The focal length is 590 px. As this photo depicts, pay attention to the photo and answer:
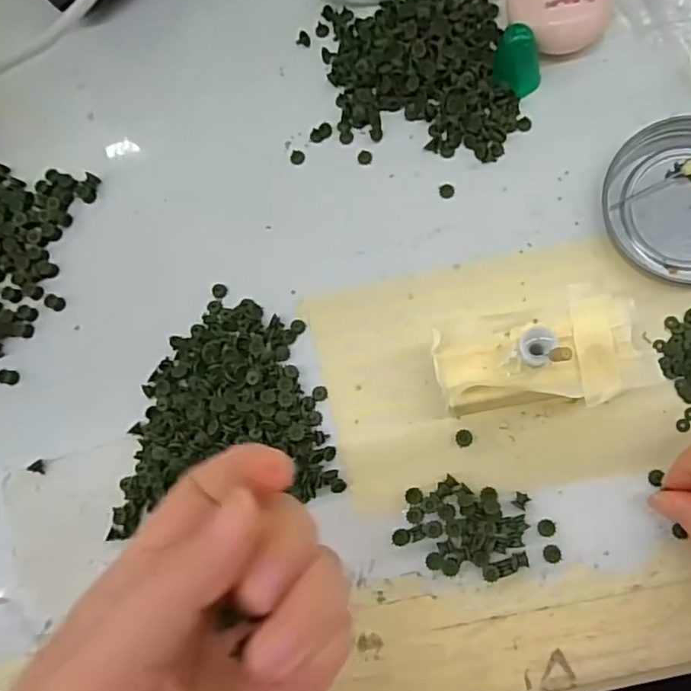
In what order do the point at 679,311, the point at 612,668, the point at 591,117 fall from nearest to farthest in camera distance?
the point at 612,668
the point at 679,311
the point at 591,117

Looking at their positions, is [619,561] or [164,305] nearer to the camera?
[619,561]

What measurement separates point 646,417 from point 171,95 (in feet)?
0.950

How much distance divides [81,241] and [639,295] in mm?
278

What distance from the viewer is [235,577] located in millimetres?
154

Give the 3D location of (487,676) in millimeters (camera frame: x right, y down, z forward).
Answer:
(62, 142, 237)

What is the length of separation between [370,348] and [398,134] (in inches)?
4.31

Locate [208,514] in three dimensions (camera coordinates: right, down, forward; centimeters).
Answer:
(-3.5, 4.6, 16.2)

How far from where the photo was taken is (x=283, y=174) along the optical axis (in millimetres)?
315

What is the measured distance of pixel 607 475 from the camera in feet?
0.805

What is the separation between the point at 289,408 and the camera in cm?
27.8

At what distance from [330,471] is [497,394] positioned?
0.087 m

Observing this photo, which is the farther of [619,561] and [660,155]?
[660,155]

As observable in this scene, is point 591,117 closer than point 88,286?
Yes

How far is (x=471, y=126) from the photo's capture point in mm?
291

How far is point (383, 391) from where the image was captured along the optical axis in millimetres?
277

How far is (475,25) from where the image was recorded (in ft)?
0.987

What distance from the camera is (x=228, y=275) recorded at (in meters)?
0.309

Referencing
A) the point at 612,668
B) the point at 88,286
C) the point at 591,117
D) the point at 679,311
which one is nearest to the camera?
the point at 612,668

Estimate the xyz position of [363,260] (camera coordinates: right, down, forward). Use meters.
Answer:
(0.011, -0.040, 0.295)

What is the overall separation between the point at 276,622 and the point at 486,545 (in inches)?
4.75

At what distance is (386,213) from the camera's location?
29.8 centimetres

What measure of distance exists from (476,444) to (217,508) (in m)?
0.135
